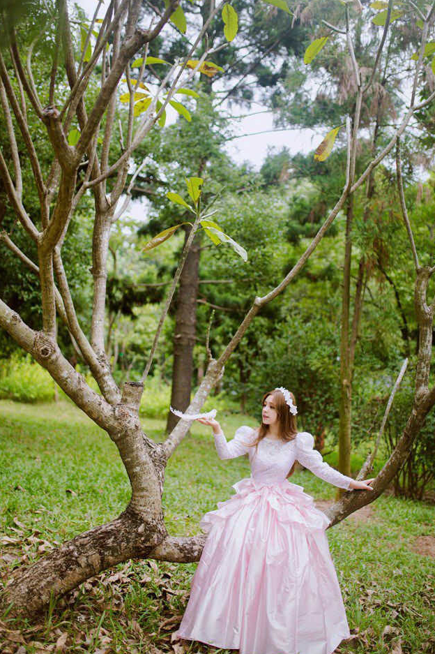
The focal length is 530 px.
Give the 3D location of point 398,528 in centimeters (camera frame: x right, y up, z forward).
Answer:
(167, -185, 488)

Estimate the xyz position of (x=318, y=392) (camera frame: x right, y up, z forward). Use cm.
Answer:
(147, -96, 772)

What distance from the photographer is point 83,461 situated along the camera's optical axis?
5.81 meters

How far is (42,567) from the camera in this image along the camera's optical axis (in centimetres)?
227

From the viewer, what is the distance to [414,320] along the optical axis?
791cm

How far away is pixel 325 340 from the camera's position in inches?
314

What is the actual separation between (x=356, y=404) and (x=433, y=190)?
2.92 metres

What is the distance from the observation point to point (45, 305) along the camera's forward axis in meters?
2.09

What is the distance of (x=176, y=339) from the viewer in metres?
8.37

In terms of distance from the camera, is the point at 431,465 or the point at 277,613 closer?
the point at 277,613

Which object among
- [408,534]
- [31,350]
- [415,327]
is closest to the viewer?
[31,350]

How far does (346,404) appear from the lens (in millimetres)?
5196

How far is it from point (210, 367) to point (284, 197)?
649 cm

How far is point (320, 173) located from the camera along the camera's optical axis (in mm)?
6824

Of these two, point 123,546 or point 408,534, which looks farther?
point 408,534

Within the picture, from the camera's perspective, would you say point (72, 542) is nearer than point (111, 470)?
Yes

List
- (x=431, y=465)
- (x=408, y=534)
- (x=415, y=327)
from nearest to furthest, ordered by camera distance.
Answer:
1. (x=408, y=534)
2. (x=431, y=465)
3. (x=415, y=327)

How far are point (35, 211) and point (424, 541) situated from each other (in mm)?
5116

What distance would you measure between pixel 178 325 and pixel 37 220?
2979 millimetres

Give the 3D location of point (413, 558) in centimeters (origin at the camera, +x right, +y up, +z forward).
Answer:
(146, -172, 393)

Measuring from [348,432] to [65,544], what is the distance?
11.2 feet

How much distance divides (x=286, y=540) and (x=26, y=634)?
117 cm

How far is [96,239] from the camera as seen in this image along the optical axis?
2601 millimetres
